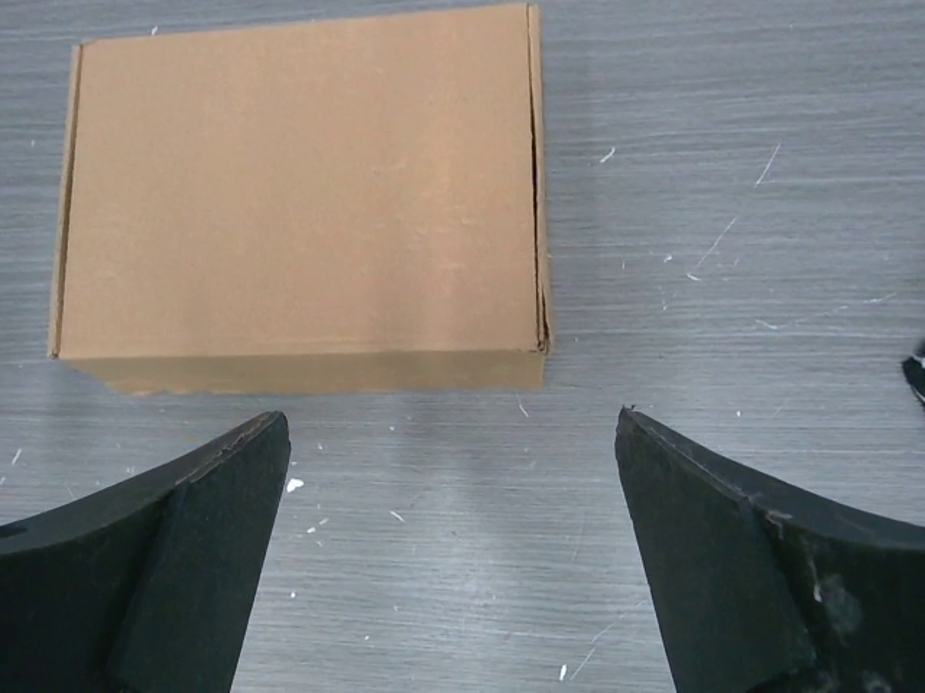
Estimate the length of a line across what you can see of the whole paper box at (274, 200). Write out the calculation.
Real size ≈ 25.9 cm
Edge pixels: (61, 205), (544, 195)
Size in pixels = √((544 − 61)² + (205 − 195)²) = 483 px
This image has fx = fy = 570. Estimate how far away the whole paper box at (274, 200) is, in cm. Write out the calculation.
Distance from the camera = focal length × real size / size in pixels = 570 × 25.9 / 483 = 30.6 cm
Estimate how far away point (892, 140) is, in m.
0.325
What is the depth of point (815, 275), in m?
0.320
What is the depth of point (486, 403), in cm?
33.0
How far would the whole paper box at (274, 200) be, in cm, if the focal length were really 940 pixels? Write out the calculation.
Distance from the camera = focal length × real size / size in pixels = 940 × 25.9 / 483 = 50.4 cm
